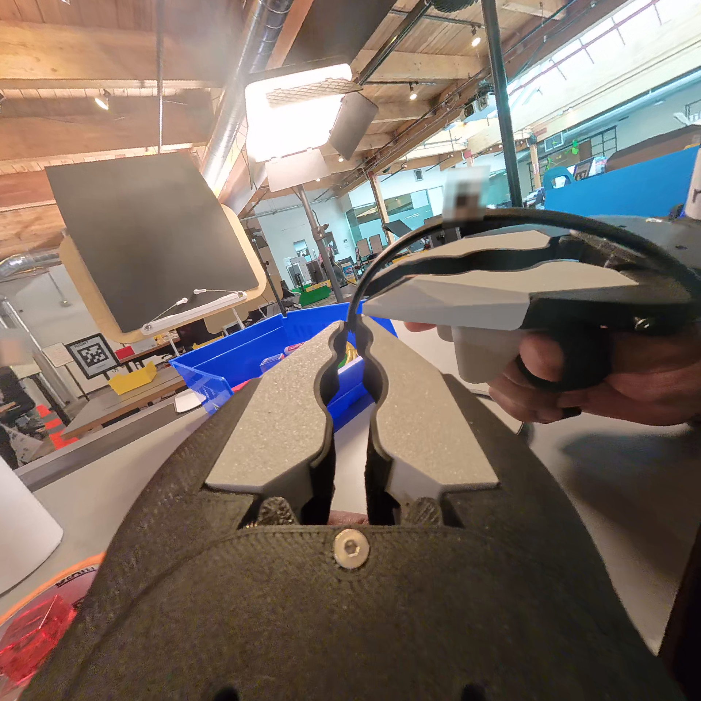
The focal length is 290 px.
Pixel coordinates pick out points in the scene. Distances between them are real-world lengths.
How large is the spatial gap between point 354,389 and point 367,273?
0.215 metres

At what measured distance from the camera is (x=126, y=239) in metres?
0.601

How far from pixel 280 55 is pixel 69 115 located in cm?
255.5

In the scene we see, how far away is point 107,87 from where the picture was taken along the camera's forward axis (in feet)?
8.665

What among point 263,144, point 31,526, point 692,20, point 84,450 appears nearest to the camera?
point 31,526

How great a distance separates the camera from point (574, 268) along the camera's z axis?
11.9 centimetres

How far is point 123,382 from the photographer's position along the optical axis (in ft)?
5.944

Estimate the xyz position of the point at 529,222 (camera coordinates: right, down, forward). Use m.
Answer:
(0.065, -0.046, 0.106)

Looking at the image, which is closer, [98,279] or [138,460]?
[138,460]

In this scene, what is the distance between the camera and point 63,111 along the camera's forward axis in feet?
10.517

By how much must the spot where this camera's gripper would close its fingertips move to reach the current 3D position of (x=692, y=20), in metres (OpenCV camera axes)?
(4.354, -4.180, 3.593)

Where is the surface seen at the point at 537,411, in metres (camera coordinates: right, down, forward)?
(0.110, 0.036, 0.172)

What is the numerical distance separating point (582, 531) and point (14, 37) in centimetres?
418.2

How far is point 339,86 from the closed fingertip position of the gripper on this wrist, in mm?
601

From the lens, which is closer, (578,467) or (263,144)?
(578,467)

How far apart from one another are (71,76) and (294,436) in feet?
13.165

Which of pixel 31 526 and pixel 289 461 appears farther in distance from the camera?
pixel 31 526

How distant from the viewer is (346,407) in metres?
0.342

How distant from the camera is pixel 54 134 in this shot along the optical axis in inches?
127.03

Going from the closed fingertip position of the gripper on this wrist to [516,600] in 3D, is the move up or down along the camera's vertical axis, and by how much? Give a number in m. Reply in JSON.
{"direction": "down", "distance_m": 0.054}

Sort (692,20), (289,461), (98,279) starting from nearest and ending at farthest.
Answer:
1. (289,461)
2. (98,279)
3. (692,20)

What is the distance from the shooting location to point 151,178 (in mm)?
661

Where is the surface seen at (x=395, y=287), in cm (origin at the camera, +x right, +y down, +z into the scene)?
(1.9, -2.7, 12.5)

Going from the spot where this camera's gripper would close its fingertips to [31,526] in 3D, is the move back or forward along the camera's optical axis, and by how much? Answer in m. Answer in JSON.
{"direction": "forward", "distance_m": 0.114}

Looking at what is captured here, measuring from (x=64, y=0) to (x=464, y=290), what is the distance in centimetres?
368.1

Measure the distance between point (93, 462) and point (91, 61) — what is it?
12.388ft

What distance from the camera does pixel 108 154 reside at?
3.830 metres
